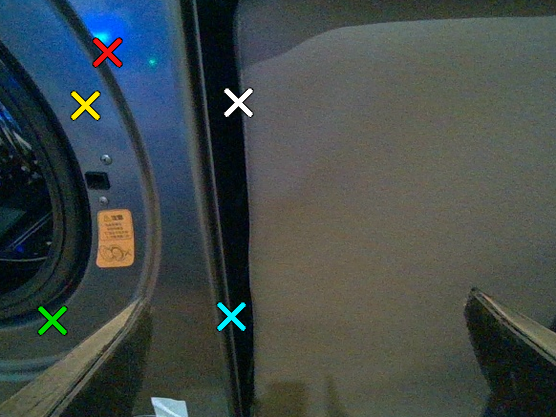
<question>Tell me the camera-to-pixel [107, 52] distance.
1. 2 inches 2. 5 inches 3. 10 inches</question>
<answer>3.</answer>
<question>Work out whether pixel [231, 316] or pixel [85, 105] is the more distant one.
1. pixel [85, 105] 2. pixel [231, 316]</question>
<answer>2.</answer>
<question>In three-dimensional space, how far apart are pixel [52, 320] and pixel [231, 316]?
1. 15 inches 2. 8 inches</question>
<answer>2.</answer>
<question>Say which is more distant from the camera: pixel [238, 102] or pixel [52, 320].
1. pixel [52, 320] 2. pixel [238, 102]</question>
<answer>1.</answer>
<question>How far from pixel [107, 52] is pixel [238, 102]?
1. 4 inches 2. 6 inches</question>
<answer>1.</answer>
